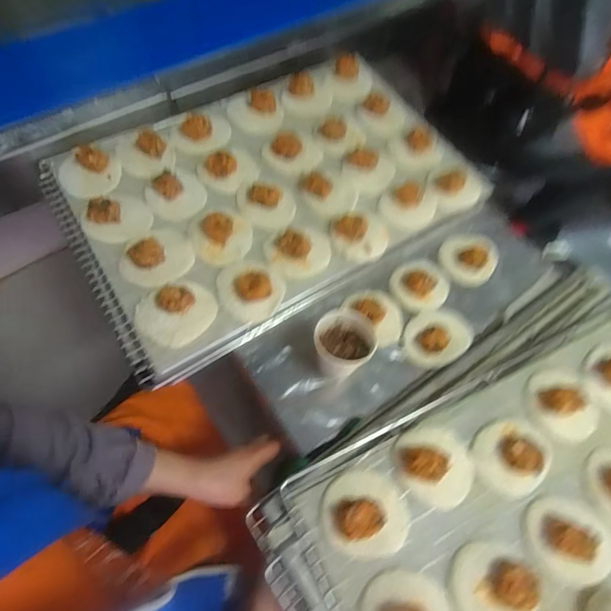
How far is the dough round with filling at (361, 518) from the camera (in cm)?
43.6
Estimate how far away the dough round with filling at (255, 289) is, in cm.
55.9
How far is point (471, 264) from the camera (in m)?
0.628
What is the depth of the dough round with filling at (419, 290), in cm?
62.4
